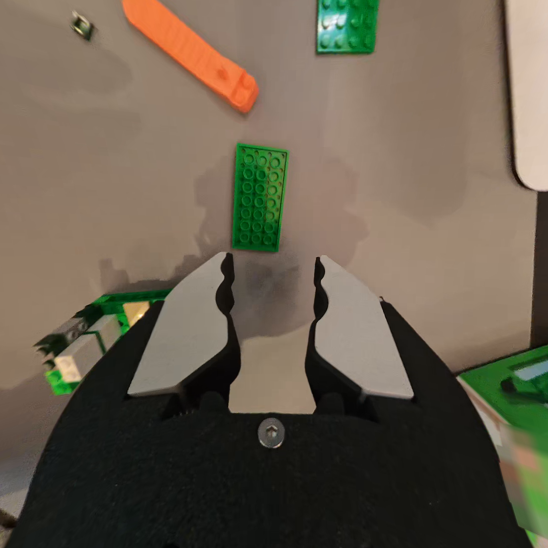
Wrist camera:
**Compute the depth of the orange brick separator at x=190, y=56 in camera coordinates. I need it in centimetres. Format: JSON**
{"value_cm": 12.1}

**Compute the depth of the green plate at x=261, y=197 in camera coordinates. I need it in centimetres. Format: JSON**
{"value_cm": 14.8}

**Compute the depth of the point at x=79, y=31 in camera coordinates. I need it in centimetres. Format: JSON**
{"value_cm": 11.6}

